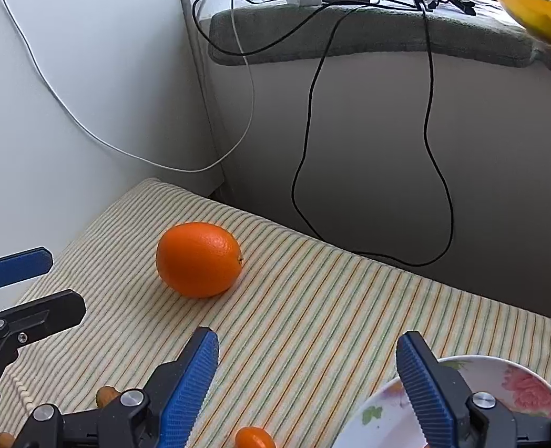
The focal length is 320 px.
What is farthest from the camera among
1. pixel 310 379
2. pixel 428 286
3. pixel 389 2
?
pixel 389 2

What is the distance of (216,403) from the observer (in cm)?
21.0

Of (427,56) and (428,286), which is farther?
(427,56)

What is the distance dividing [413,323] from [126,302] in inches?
10.45

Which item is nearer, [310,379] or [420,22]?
[310,379]

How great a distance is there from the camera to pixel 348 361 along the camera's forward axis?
21.9 cm

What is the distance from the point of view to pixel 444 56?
0.885 ft

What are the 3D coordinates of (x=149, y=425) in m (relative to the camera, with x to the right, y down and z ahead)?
(-0.034, 0.050, 0.066)

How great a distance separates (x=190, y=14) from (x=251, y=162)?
10.76 inches

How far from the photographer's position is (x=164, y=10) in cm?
38.6

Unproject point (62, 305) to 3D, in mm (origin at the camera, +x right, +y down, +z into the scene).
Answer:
(-106, 37, 131)

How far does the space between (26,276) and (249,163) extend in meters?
0.423

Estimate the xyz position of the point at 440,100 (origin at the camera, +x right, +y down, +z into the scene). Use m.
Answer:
(0.176, -0.140, 0.303)

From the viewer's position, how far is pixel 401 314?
0.784 feet

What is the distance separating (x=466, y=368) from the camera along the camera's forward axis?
16.8 centimetres

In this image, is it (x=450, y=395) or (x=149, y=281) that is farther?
(x=149, y=281)

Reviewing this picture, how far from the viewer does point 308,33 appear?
0.333 metres

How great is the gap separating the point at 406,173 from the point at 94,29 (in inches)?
17.78

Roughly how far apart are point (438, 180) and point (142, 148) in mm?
415

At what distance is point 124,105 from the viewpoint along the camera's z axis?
1.306ft

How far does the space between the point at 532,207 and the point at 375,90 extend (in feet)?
0.792

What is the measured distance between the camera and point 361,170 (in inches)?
16.82

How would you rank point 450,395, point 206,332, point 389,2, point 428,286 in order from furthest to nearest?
1. point 389,2
2. point 428,286
3. point 206,332
4. point 450,395
